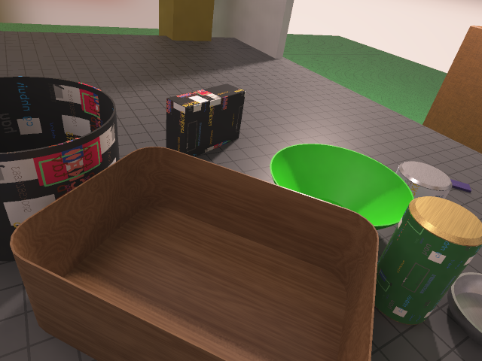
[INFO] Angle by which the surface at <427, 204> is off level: 0°
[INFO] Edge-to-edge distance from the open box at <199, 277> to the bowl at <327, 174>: 1.2 centimetres
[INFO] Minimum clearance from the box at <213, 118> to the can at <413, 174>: 28.8 centimetres
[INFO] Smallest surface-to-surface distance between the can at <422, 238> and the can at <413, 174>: 19.3 centimetres
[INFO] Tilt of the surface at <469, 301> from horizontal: 0°
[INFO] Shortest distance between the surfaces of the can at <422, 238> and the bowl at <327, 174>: 1.9 centimetres
